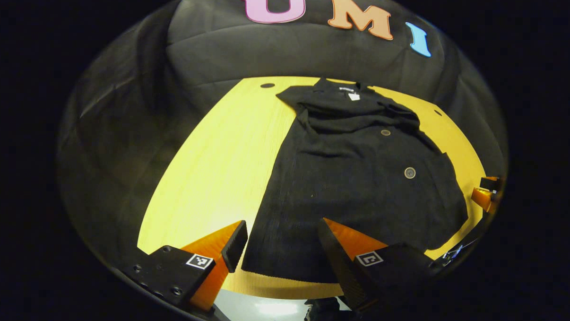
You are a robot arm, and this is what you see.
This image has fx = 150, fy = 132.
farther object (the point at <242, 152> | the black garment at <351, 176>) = the point at <242, 152>
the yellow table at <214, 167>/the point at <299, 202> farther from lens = the yellow table at <214, 167>
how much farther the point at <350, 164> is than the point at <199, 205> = 1.4 inches
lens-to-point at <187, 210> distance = 6.7 inches
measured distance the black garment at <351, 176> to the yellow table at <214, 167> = 8.3 inches
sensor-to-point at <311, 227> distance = 6.1 inches
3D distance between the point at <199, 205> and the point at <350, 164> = 9.2 inches
